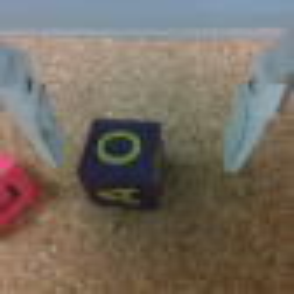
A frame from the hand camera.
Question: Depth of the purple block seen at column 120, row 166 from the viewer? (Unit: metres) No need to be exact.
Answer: 0.17 metres

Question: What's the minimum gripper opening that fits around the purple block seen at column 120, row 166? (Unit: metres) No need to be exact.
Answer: 0.04 metres

